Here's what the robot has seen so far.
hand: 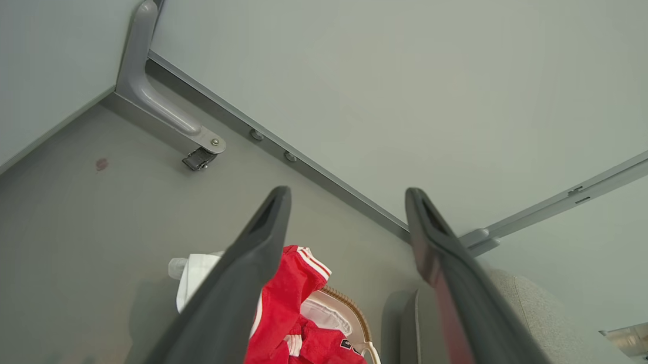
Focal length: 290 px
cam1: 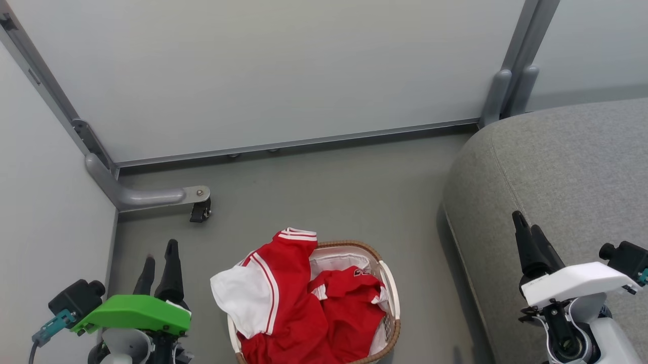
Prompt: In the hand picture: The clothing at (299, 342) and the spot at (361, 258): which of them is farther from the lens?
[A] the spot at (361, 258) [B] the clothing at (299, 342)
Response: A

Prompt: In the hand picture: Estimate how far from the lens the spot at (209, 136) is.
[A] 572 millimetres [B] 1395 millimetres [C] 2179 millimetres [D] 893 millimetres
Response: A

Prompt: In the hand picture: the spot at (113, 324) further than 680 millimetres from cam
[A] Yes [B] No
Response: B

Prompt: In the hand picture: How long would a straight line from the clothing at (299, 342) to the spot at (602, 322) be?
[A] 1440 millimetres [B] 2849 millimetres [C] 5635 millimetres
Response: A

